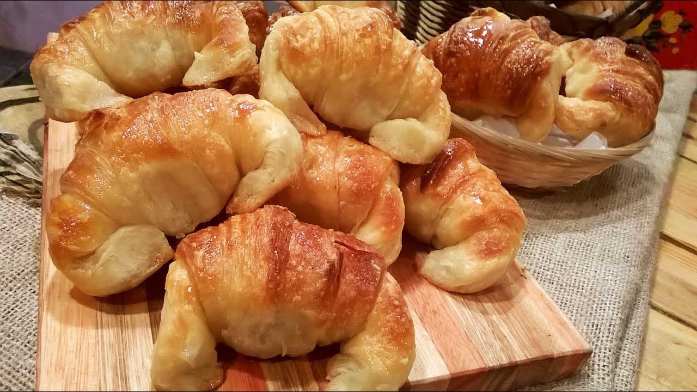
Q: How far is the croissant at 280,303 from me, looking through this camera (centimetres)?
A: Its depth is about 34.0 cm.
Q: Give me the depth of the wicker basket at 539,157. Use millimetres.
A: Somewhere near 495 mm.
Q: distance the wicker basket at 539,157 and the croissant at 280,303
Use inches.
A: I get 9.2 in.
